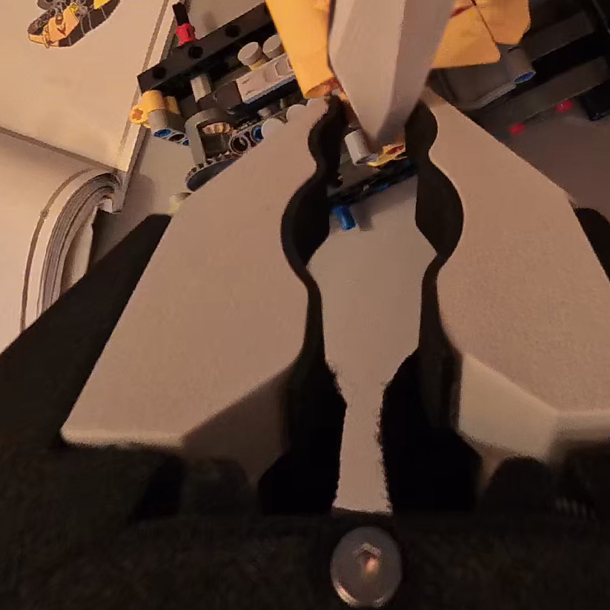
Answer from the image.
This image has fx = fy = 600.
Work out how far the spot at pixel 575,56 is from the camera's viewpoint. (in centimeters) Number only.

14.9

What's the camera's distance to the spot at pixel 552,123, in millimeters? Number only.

175

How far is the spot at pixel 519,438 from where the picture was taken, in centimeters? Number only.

7.0

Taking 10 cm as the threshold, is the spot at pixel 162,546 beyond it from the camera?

no

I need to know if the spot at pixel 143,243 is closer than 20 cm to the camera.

yes

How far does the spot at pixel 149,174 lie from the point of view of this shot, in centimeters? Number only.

24.1

